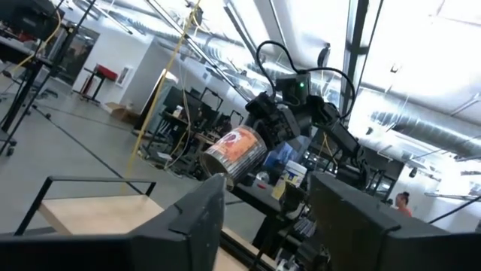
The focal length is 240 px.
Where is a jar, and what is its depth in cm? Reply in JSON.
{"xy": [234, 153], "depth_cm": 38.1}
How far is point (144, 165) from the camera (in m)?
4.16
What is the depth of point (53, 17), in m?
2.12
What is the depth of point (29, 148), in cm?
262.2
